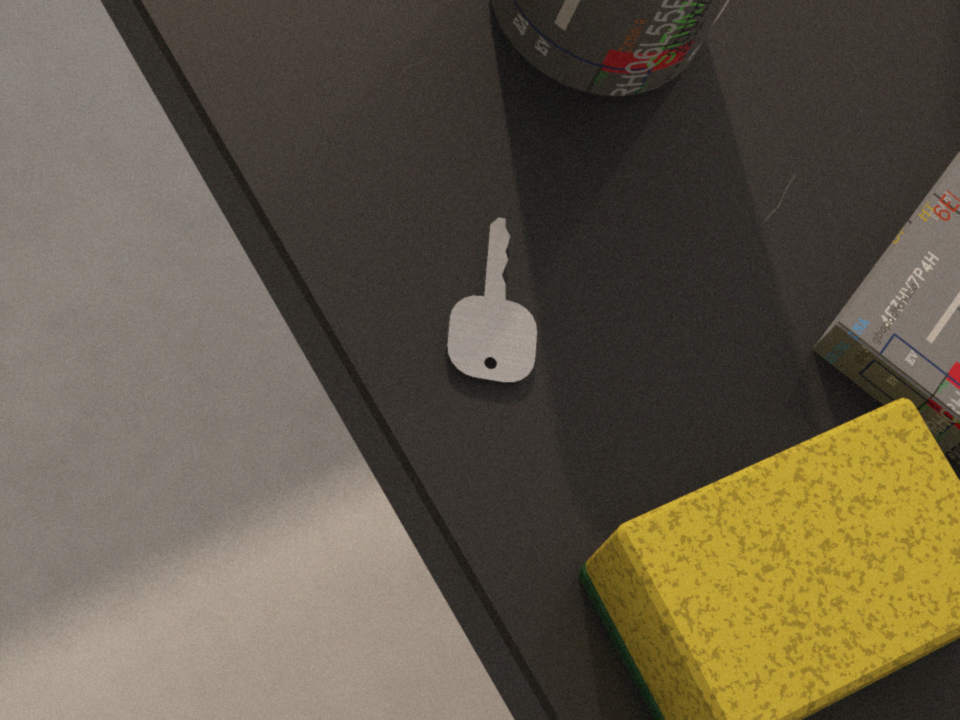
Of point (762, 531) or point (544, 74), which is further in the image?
point (544, 74)

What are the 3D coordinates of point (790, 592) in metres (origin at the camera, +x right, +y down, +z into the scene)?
(0.086, 0.064, 0.539)

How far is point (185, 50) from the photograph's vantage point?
0.609 metres

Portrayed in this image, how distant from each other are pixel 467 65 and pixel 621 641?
0.640 feet

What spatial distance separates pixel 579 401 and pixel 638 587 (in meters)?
0.077

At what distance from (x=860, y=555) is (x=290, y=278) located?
0.187 meters

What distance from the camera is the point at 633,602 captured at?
1.777 ft

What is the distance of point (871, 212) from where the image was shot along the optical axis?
2.120 feet

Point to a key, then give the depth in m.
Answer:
(491, 326), 0.592 m

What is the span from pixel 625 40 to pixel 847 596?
18.5 centimetres

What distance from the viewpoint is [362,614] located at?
119.9 centimetres

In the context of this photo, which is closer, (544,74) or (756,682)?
(756,682)

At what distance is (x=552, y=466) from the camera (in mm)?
582

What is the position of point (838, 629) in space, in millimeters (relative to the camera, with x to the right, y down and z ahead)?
(99, 74, 538)

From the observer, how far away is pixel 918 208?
2.132 feet

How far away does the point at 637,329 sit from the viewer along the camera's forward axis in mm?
608

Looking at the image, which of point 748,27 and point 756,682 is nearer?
point 756,682

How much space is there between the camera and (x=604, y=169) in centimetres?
62.8
